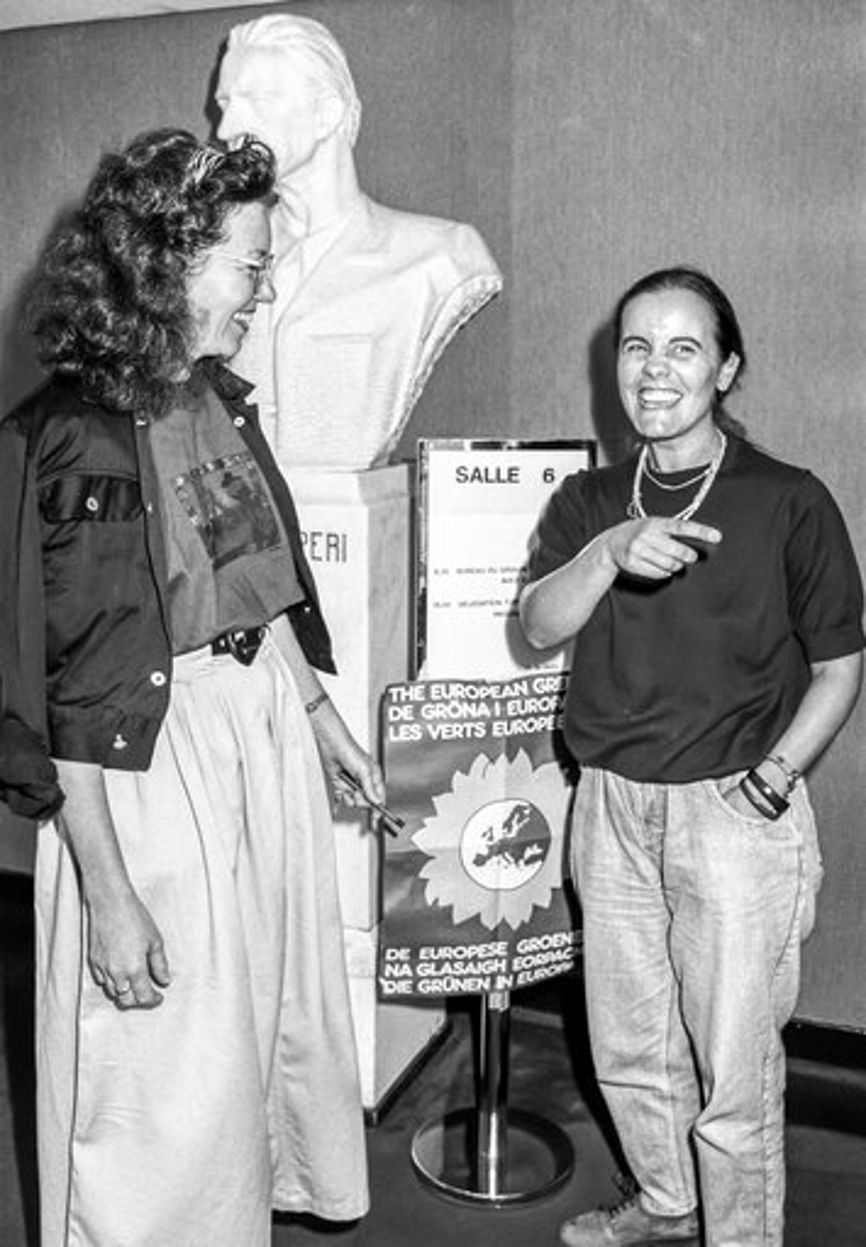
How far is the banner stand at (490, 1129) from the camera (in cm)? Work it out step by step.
Opposite edges: (492, 991), (492, 1206)
True span ≈ 39.2 cm
Span in the image = 1206 − 991 = 215 px
Focal length ≈ 1330 px
Distance from the camera = focal length × true span ÷ span in the image = 1330 × 39.2 ÷ 215 = 242.5 cm
